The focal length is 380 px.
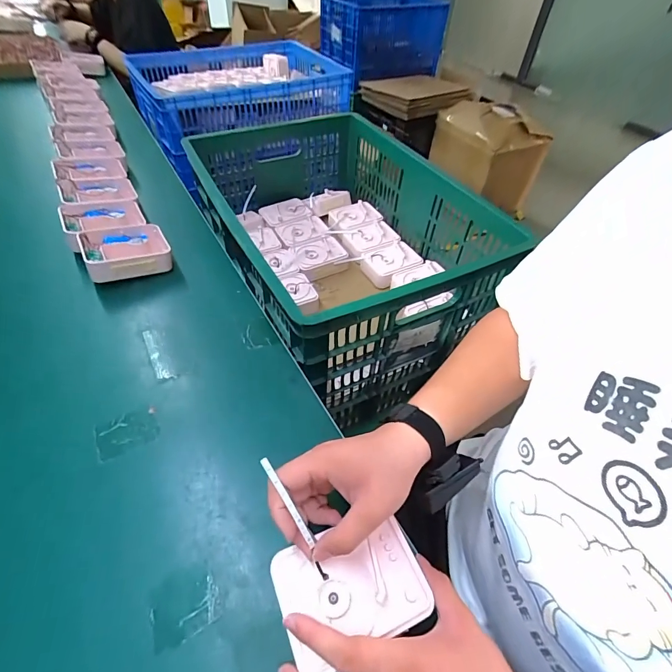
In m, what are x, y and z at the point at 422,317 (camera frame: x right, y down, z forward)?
(0.143, -0.031, 0.626)

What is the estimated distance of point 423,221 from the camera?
871 mm

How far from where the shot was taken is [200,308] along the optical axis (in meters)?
0.606

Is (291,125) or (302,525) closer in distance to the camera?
(302,525)

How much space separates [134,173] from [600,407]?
0.949 m

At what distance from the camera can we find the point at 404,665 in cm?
28.0

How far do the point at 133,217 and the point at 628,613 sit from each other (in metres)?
0.809

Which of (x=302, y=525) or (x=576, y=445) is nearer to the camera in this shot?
(x=576, y=445)

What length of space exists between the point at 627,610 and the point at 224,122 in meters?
1.333

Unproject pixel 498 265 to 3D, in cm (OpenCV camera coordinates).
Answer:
(26.1, -11.3, 60.5)

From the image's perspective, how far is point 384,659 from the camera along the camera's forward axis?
0.281 metres

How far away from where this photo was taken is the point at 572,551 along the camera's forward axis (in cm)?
28.3

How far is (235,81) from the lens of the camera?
122.3cm

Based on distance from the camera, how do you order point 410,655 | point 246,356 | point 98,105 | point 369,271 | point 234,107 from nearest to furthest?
point 410,655, point 246,356, point 369,271, point 98,105, point 234,107

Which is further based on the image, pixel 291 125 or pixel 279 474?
pixel 291 125

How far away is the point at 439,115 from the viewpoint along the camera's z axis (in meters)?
1.968

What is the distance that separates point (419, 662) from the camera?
282 millimetres

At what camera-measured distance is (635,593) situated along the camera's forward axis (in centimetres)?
24.4

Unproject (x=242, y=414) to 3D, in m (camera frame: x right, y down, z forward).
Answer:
(-0.123, 0.103, 0.495)

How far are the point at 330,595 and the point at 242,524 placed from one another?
0.121 metres

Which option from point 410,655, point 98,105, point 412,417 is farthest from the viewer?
point 98,105

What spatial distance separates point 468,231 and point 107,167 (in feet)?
2.501

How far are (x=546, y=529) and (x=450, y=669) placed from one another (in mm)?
128
